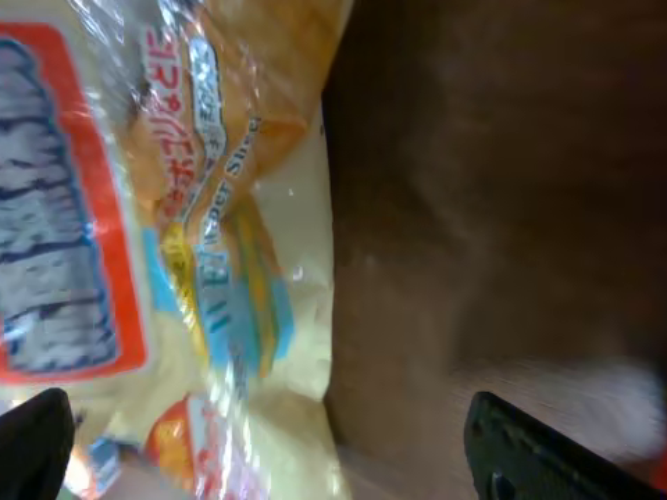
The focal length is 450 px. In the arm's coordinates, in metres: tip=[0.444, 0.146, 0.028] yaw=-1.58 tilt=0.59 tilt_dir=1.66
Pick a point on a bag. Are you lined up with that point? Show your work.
Bag: at (202, 250)
Spot straight below the gripper: (337, 331)
Error right in the image: about -0.022 m
Error up in the image: about 0.028 m
Image right, in the arm's axes = (cos(yaw), sin(yaw)) = (cos(-1.58), sin(-1.58)) = (-0.009, -1.000)
Image up, in the arm's axes = (-sin(yaw), cos(yaw)) = (1.000, -0.009)
Move = error right * image right + error up * image up = -0.022 * (-0.009, -1.000) + 0.028 * (1.000, -0.009) = (0.028, 0.022) m
Target = tip + move = (0.444, 0.146) + (0.028, 0.022) = (0.472, 0.168) m
Distance to move = sqrt(0.028^2 + 0.022^2) = 0.036 m
Lined up (within 0.02 m)? 0.036 >= 0.02, so no
